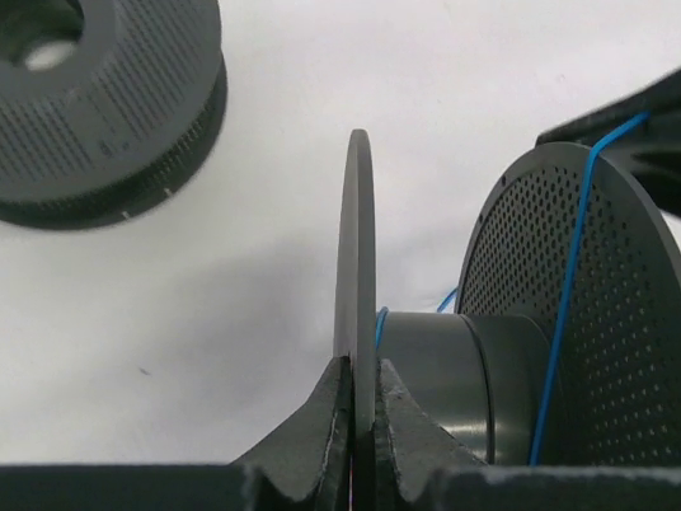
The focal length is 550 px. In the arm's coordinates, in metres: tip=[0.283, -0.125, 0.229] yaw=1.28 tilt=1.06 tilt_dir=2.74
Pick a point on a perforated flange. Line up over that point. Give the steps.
Perforated flange: at (637, 402)
Where the gripper would land: (308, 389)
Error right in the image ≈ 0.067 m
Error up in the image ≈ -0.008 m
Image right, in the arm's axes = (cos(yaw), sin(yaw)) = (cos(1.28), sin(1.28)) = (0.287, 0.958)
Image up, in the arm's axes = (-sin(yaw), cos(yaw)) = (-0.958, 0.287)
Move = error right × image right + error up × image up = 0.067 × (0.287, 0.958) + (-0.008) × (-0.958, 0.287) = (0.027, 0.062) m
Target = tip + move = (0.283, -0.125) + (0.027, 0.062) = (0.310, -0.063) m
Distance to move = √(0.027² + 0.062²) = 0.068 m
Lined up already (within 0.02 m)? 0.068 ≥ 0.02, so no
